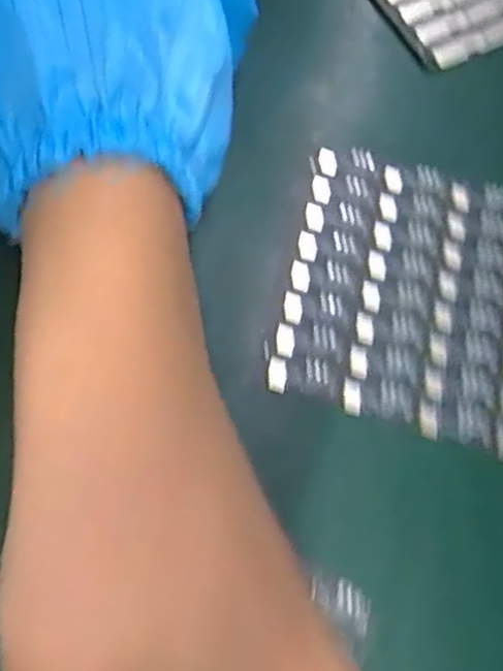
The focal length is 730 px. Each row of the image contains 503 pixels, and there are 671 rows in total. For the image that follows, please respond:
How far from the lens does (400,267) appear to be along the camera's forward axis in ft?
0.871

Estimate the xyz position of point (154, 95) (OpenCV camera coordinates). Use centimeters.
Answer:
(-2.5, -6.1, 18.0)

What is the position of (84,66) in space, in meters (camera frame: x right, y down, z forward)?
(-0.041, -0.066, 0.171)

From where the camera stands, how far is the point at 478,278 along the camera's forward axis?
26.8 centimetres

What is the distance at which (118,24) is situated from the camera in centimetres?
17.6

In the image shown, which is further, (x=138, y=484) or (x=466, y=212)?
(x=466, y=212)

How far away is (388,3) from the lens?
30.0cm

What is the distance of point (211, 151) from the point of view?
208mm

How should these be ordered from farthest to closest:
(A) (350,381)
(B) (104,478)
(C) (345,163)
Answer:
(C) (345,163) > (A) (350,381) > (B) (104,478)

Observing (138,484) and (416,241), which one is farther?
(416,241)

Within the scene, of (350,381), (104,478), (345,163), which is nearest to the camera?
(104,478)

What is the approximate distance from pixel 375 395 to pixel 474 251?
6.7 centimetres

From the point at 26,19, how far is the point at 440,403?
17.5cm

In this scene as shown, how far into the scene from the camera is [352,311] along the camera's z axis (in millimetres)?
259

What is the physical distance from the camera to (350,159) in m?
0.275

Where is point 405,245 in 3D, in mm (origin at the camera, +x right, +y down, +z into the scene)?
(54, -33, 268)

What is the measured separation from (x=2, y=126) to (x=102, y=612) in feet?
0.378

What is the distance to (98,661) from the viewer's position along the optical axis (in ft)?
0.502

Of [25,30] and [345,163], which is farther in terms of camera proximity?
[345,163]

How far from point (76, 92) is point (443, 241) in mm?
151

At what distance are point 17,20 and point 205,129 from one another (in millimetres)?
59

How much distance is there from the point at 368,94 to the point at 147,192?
16.0 cm

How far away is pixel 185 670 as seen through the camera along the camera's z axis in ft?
0.505
